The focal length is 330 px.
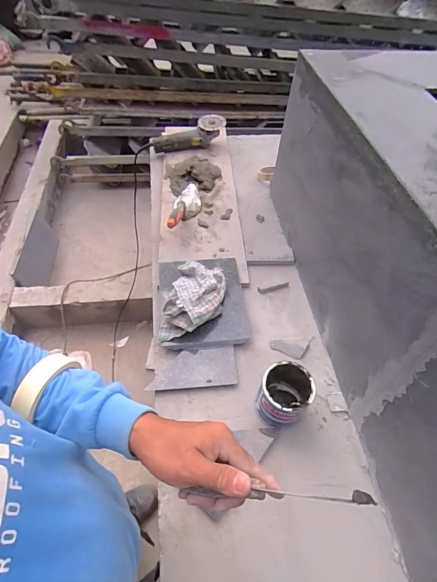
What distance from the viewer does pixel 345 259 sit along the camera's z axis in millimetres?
773

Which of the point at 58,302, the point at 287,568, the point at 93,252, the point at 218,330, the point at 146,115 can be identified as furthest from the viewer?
the point at 146,115

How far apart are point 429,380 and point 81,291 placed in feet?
4.826

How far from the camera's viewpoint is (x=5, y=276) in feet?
5.396

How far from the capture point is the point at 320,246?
3.039 feet

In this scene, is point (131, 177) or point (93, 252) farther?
point (131, 177)

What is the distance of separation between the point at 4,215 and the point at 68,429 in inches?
101.14

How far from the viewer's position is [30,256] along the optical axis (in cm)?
192.5

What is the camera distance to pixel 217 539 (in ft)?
1.962

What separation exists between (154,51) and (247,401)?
231.9 cm

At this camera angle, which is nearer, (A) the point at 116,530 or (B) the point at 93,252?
(A) the point at 116,530

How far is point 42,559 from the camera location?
23.4cm

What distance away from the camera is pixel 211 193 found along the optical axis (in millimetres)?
1180

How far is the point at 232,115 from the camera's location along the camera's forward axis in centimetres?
226.9

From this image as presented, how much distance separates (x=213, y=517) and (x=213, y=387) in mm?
248

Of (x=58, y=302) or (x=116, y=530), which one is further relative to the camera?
(x=58, y=302)

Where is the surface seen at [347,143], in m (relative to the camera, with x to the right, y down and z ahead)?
(0.265, -0.305, 0.697)

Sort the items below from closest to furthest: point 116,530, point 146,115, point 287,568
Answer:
point 116,530
point 287,568
point 146,115

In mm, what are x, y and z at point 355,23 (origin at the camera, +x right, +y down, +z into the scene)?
(857, -1680, 2125)

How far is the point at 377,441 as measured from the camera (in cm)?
63.9

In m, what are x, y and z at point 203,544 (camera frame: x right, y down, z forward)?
(-0.027, 0.452, 0.591)

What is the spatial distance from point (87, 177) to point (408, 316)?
97.30 inches

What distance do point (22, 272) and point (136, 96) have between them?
1331 millimetres
